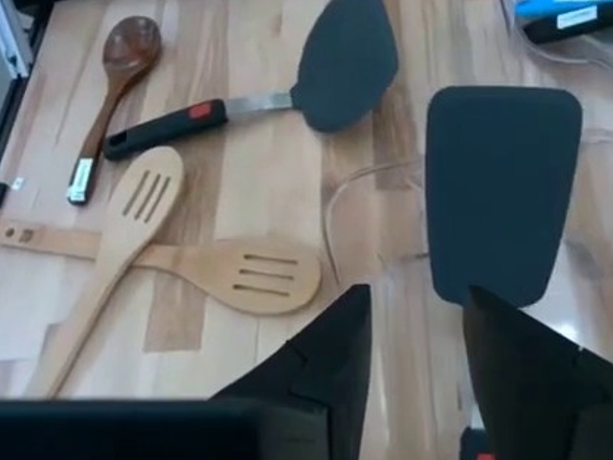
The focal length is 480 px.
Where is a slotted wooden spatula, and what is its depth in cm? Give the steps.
Position in the image: (142, 204)
Edge pixels: (32, 375), (174, 150)
Apparent size = sqrt((174 - 32)^2 + (375 - 150)^2) = 266 px
True size ≈ 20.1 cm
Depth = focal length * true size / apparent size = 480 * 20.1 / 266 = 36.3 cm
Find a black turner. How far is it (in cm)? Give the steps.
Position in the image: (506, 130)
Edge pixels: (426, 194), (569, 198)
Apparent size = sqrt((569 - 426)^2 + (198 - 194)^2) = 143 px
True size ≈ 7.3 cm
Depth = focal length * true size / apparent size = 480 * 7.3 / 143 = 24.5 cm
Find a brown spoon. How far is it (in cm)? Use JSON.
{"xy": [131, 44], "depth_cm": 46.3}
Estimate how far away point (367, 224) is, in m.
0.363
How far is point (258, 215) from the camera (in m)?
0.383
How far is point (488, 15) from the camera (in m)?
0.425
